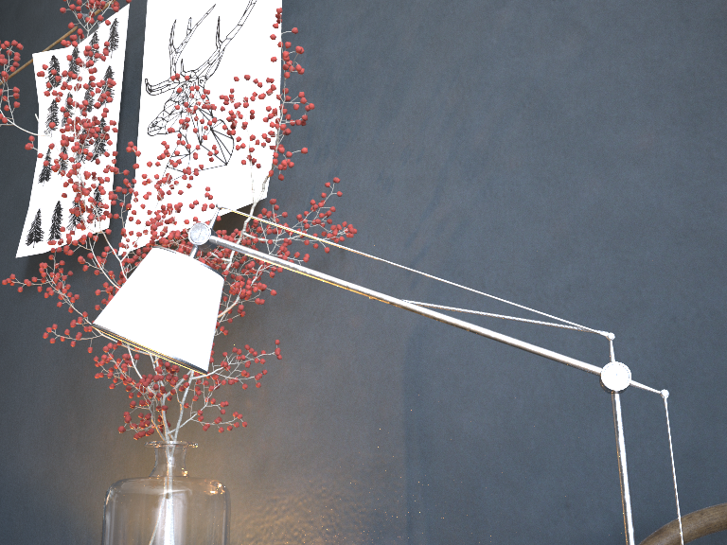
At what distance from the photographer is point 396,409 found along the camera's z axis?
4.13ft

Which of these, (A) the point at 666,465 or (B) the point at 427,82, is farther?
(B) the point at 427,82

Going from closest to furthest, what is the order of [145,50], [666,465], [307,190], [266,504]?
[666,465]
[266,504]
[307,190]
[145,50]

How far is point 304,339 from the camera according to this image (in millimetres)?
1430

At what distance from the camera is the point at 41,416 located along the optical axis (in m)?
2.01

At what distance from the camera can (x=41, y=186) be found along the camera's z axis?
206 cm

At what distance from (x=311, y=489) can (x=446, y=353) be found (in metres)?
0.33

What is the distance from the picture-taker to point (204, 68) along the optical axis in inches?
65.0

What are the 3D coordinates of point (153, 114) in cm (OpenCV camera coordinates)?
(-44, -33, 175)

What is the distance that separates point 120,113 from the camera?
2.06 meters

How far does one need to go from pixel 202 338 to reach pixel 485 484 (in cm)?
53

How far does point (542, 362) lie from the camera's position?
43.7 inches

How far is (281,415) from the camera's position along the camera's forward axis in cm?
143

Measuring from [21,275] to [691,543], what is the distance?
6.15ft

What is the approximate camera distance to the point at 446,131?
131cm

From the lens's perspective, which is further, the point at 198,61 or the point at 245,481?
the point at 198,61

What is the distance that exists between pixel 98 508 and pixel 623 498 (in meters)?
1.37

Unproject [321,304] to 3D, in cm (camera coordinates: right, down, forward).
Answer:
(-7, 5, 142)

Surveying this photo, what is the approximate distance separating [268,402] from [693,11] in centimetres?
89

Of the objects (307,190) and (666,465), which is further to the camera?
(307,190)

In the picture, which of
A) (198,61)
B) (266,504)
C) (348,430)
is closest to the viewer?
(348,430)

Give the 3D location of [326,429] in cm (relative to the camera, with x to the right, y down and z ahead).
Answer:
(-6, 25, 135)

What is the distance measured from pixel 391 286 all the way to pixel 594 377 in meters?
0.37
